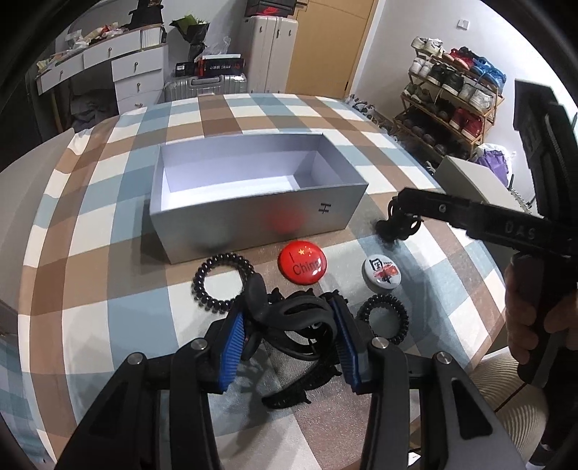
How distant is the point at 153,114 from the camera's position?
348 millimetres

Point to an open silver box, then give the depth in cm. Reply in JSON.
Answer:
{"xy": [253, 206], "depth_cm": 15.8}

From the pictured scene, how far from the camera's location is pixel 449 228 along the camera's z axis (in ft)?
0.941

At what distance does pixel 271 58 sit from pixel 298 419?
1.600 m

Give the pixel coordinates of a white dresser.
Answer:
(119, 68)

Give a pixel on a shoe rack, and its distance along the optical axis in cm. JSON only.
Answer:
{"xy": [452, 97], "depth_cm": 88.2}

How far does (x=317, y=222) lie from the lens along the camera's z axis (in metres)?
0.210

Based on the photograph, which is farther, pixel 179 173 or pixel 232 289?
pixel 179 173

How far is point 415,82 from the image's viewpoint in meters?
1.116

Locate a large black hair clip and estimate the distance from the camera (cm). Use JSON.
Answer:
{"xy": [293, 318], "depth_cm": 9.3}

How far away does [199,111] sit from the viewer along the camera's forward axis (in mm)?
365

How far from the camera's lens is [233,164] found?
22.6cm

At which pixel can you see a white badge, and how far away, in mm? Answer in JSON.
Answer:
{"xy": [381, 273], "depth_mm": 204}

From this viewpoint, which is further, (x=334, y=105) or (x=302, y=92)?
(x=302, y=92)

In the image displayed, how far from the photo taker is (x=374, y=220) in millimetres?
256

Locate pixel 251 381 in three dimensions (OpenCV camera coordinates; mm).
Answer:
(-27, 96, 138)

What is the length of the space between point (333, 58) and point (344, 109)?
1768 millimetres

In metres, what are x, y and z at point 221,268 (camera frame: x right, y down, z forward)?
(-0.058, 0.018, 0.185)

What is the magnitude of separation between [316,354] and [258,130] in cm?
35.2

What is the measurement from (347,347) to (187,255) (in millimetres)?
146

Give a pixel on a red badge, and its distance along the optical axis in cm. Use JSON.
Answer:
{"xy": [302, 262], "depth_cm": 19.6}

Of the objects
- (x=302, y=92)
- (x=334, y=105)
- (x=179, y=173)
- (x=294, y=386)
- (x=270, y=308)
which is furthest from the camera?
(x=302, y=92)

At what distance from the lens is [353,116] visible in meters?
0.475
